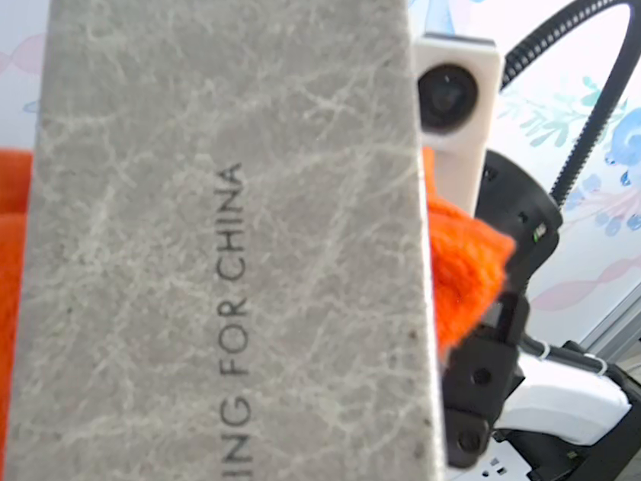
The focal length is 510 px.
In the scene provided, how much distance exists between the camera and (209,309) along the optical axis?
7.4 centimetres

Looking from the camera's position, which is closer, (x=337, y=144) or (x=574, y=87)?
(x=337, y=144)

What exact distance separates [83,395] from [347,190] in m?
0.049

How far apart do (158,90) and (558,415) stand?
41.2 centimetres

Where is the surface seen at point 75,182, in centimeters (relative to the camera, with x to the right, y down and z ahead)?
(-3.9, -0.9, 7.8)

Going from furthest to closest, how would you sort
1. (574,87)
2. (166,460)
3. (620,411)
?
(574,87) > (620,411) > (166,460)

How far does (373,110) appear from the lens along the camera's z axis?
0.090m

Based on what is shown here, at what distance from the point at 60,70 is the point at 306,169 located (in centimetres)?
4.5

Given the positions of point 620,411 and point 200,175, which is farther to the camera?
point 620,411

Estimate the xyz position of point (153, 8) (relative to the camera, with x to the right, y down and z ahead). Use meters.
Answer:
(-0.030, -0.037, 0.091)

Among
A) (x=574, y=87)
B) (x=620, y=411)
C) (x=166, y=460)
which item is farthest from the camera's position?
(x=574, y=87)

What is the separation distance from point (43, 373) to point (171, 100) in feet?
0.150

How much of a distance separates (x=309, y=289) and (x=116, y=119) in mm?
41

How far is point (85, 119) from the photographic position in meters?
0.082

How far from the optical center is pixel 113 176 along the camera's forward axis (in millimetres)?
79

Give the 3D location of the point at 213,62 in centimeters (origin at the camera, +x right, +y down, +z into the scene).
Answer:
(-1.9, -2.7, 8.9)

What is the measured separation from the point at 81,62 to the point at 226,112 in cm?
2.6

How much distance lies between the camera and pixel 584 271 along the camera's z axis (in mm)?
744

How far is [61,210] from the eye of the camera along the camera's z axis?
0.076 m

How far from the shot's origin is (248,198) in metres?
0.081

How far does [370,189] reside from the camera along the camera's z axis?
0.085m

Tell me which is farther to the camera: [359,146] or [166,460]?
[359,146]

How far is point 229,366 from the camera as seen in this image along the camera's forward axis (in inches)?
2.79
